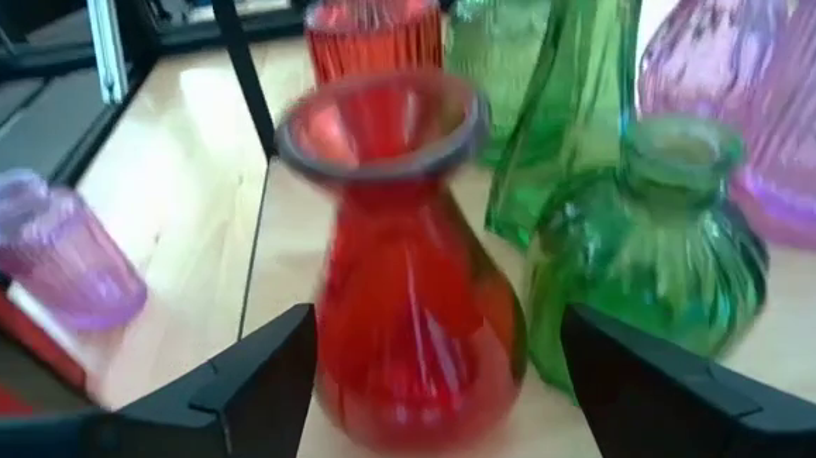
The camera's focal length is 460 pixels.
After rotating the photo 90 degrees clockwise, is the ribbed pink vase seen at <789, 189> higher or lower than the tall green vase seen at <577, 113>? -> lower
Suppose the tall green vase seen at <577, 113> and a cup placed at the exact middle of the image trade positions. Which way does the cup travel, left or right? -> right
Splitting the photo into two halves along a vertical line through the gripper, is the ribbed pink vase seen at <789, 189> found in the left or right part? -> right
